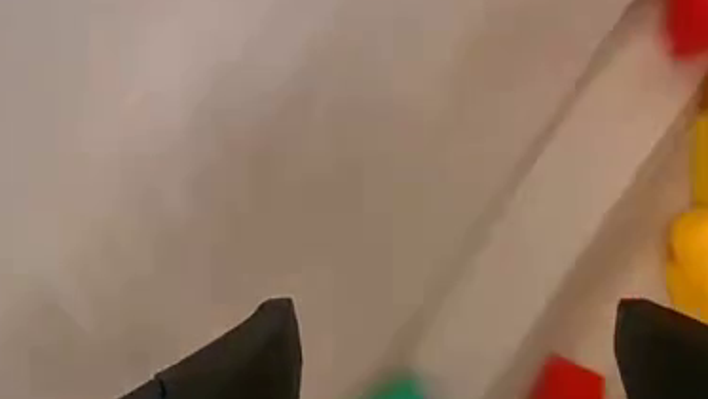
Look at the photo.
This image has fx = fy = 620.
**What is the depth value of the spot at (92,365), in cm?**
22.6 centimeters

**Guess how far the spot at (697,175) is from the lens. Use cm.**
25.1 centimeters

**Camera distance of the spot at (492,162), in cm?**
24.0 centimeters

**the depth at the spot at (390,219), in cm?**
23.7 centimeters

